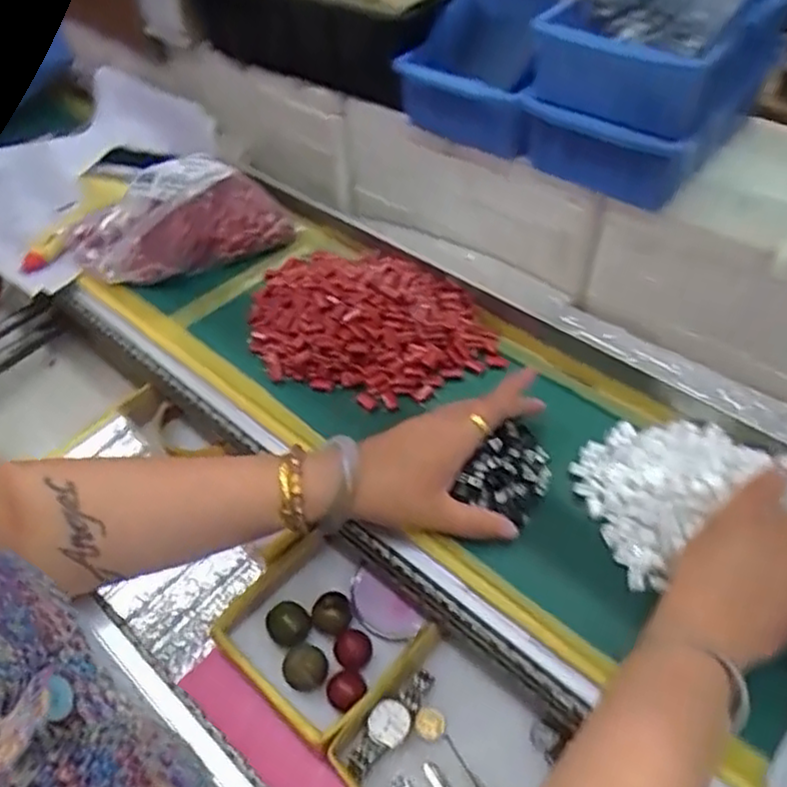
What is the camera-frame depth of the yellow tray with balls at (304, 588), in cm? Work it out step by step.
Edge pixels: (265, 571), (382, 692)
Physical size across the view ≈ 12.0 cm
Size in pixels = √((382 − 265)² + (692 − 571)²) = 168 px
Focal length ≈ 690 px
Depth = focal length × physical size ÷ size in pixels = 690 × 12.0 ÷ 168 = 49.3 cm
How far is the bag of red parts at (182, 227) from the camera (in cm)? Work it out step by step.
Edge pixels: (69, 250), (268, 194)
Physical size across the view ≈ 19.3 cm
Size in pixels = √((268 − 69)² + (250 − 194)²) = 207 px
Depth = focal length × physical size ÷ size in pixels = 690 × 19.3 ÷ 207 = 64.3 cm
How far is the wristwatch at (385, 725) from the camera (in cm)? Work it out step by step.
Edge pixels: (430, 673), (349, 770)
Physical size across the view ≈ 8.3 cm
Size in pixels = √((430 − 349)² + (770 − 673)²) = 126 px
Depth = focal length × physical size ÷ size in pixels = 690 × 8.3 ÷ 126 = 45.5 cm
